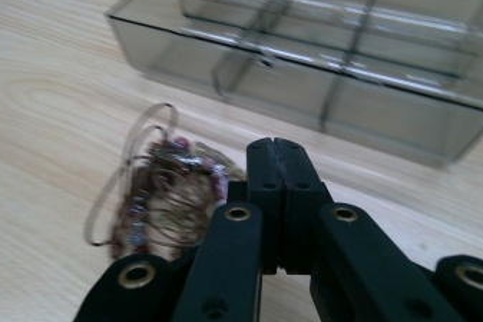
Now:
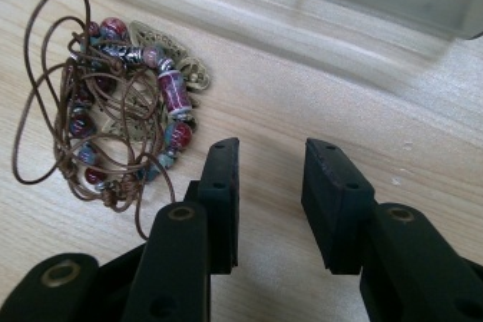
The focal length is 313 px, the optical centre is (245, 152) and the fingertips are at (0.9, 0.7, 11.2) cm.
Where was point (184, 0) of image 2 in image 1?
[233, 132]
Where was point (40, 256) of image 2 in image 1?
out of view
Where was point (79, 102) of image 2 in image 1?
[142, 192]
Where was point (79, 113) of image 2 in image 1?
[140, 201]
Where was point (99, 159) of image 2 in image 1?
[146, 243]
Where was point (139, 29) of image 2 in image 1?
[200, 145]
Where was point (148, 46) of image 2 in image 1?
[207, 155]
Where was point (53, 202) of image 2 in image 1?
[87, 280]
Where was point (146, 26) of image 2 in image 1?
[205, 144]
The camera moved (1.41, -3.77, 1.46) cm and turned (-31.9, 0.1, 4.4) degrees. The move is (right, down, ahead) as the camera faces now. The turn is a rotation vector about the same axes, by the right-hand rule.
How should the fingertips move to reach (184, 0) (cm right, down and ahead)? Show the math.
In image 1: (233, 132)
Lens distortion: small
With the camera's turn undone = (233, 132) rotated by (31.9, -0.1, -4.4) degrees = (220, -70)
Shift in y = -70 - 0 = -70 px
Pixels from centre = -70 - 152 = -222 px
Depth = (focal length * move down - pixels from centre * move ahead) / shift = (313 * (-3.77) - (-222) * 1.46) / (-70) = (-1180.01 - (-324.12)) / (-70) = -855.89 / (-70) = 12.2 cm
Right of the camera = (x - centre x) * depth / focal length = (184 - 245) * 12.2 / 313 = -2.4 cm
Down from the camera = (y - centre y) * depth / focal length = (0 - 152) * 12.2 / 313 = -5.9 cm
From the fingertips = (right, down, depth) - fingertips = (-2.4, -5.9, 12.2) - (0.9, 0.7, 11.2) = (-3.3, -6.6, 1.0) cm
Between the fingers? no
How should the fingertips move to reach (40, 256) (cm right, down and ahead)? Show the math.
In image 1: out of view, so can't triangulate
Depth ~ 12.5 cm
Right of the camera = (x - centre x) * depth / focal length = (40 - 245) * 12.5 / 313 = -8.2 cm
Down from the camera = (y - centre y) * depth / focal length = (256 - 152) * 12.5 / 313 = 4.2 cm
From the fingertips = (right, down, depth) - fingertips = (-8.2, 4.2, 12.5) - (0.9, 0.7, 11.2) = (-9.1, 3.5, 1.3) cm
Between the fingers? no
